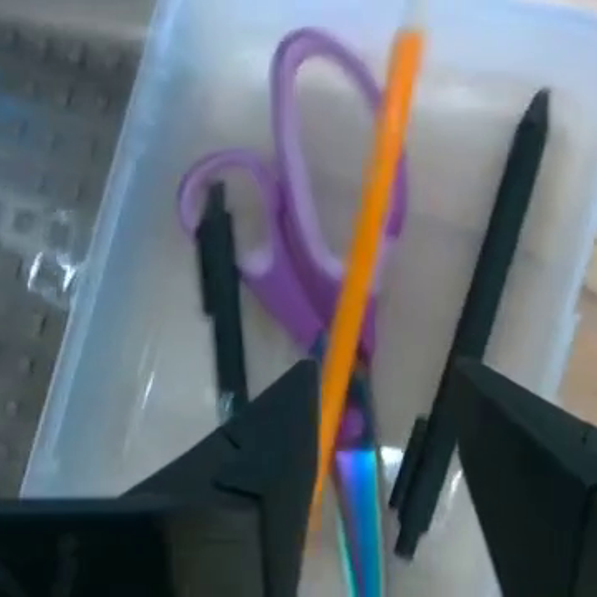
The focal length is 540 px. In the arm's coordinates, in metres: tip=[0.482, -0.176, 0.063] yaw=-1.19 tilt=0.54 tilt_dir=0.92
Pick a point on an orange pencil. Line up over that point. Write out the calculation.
Orange pencil: at (357, 267)
Going straight down, the gripper lands at: (439, 375)
Error right in the image: about -0.019 m
Error up in the image: about 0.031 m
Image right, in the arm's axes = (cos(yaw), sin(yaw)) = (cos(-1.19), sin(-1.19)) = (0.372, -0.928)
Image up, in the arm's axes = (-sin(yaw), cos(yaw)) = (0.928, 0.372)
Move = error right * image right + error up * image up = -0.019 * (0.372, -0.928) + 0.031 * (0.928, 0.372) = (0.022, 0.029) m
Target = tip + move = (0.482, -0.176) + (0.022, 0.029) = (0.504, -0.147) m
Distance to move = sqrt(0.022^2 + 0.029^2) = 0.036 m
Lined up before moving (within 0.02 m)? 0.036 >= 0.02, so no
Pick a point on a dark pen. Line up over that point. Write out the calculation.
Dark pen: at (431, 445)
Going straight down, the gripper lands at: (439, 375)
Error right in the image: about -0.001 m
Error up in the image: about -0.020 m
Image right, in the arm's axes = (cos(yaw), sin(yaw)) = (cos(-1.19), sin(-1.19)) = (0.372, -0.928)
Image up, in the arm's axes = (-sin(yaw), cos(yaw)) = (0.928, 0.372)
Move = error right * image right + error up * image up = -0.001 * (0.372, -0.928) + (-0.020) * (0.928, 0.372) = (-0.019, -0.007) m
Target = tip + move = (0.482, -0.176) + (-0.019, -0.007) = (0.463, -0.183) m
Distance to move = sqrt((-0.019)^2 + (-0.007)^2) = 0.02025 m
Lined up before moving (within 0.02 m)? 0.02025 >= 0.02, so no
